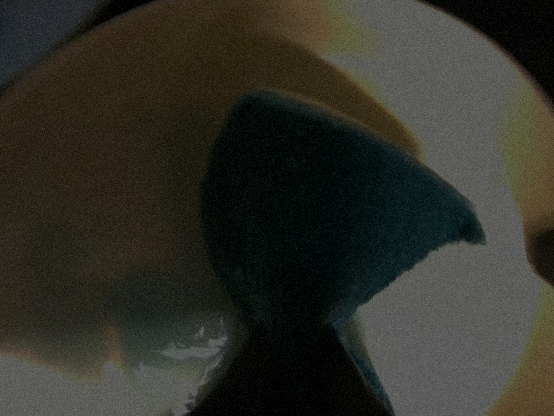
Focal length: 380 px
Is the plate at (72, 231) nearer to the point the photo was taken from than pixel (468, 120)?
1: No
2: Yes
2
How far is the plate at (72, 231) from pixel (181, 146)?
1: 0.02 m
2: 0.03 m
2
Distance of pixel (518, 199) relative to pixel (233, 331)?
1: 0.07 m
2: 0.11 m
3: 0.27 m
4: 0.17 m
2
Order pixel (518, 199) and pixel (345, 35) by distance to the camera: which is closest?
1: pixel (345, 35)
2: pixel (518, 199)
1
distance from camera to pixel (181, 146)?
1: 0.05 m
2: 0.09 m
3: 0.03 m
2
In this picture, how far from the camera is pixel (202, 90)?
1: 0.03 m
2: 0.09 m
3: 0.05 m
2
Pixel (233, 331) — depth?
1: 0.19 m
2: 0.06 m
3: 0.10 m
3
